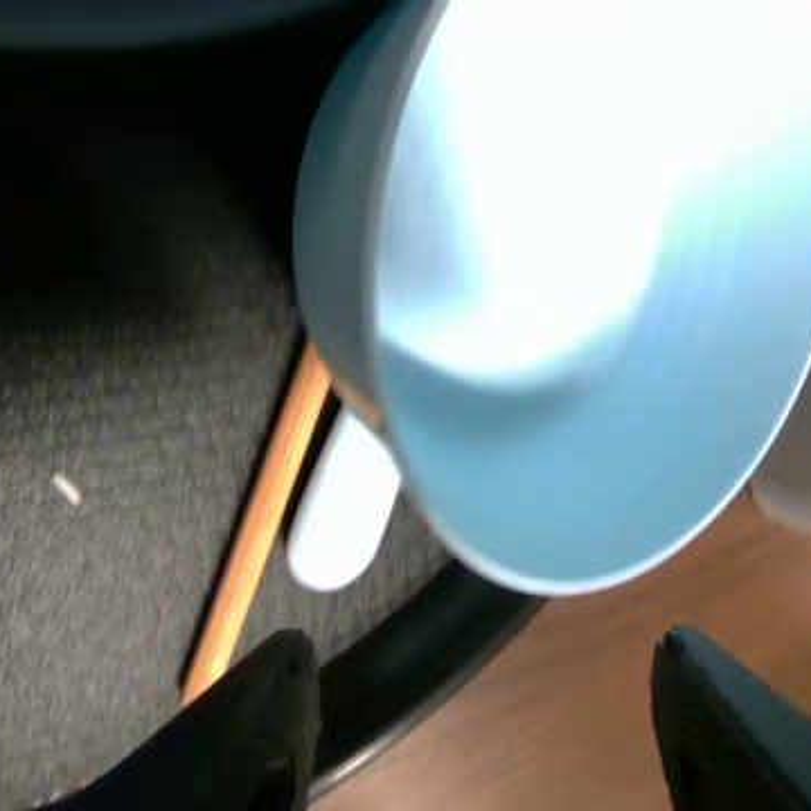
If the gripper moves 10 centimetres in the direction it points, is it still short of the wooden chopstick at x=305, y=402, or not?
No

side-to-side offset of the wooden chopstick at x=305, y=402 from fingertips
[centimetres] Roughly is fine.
4 centimetres left

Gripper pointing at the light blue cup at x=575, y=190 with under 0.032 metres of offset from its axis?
No

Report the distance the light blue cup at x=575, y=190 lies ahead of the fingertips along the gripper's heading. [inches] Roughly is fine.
4 inches

